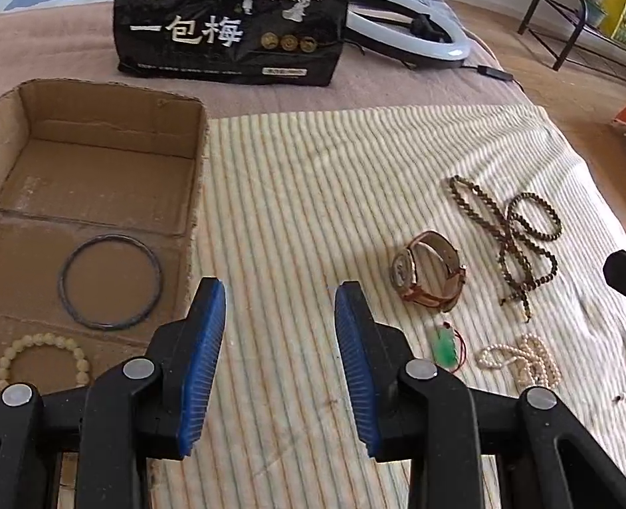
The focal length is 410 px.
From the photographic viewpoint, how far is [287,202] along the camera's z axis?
1.053 feet

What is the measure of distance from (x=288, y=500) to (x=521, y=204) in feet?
1.160

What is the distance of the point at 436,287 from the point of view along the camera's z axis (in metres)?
0.314

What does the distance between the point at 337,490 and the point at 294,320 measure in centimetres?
11.7

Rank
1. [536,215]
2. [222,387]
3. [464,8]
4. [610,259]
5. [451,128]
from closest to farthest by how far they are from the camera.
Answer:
[610,259], [222,387], [536,215], [451,128], [464,8]

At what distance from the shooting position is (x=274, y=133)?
1.173 feet

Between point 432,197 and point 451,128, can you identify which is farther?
point 451,128

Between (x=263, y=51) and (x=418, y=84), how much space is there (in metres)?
0.212

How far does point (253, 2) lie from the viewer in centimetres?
33.9

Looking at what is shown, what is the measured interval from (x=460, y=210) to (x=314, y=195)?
141 mm

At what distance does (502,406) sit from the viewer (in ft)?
0.254

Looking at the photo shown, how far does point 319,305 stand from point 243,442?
106 millimetres

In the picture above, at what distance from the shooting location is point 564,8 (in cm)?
145.6

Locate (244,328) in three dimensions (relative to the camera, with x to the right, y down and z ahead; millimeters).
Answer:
(-43, 48, 259)

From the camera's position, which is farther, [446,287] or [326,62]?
[326,62]

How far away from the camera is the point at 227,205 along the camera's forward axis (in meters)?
0.304

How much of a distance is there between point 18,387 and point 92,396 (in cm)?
1.8

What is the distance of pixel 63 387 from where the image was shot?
7.85 inches

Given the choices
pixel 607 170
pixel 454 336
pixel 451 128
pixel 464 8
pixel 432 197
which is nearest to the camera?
pixel 454 336

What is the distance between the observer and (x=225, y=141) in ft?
1.110

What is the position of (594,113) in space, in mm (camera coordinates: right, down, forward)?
(1251, -546, 1403)

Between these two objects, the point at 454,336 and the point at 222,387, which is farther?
the point at 454,336

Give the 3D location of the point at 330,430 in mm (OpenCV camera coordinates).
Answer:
(12, 110, 238)
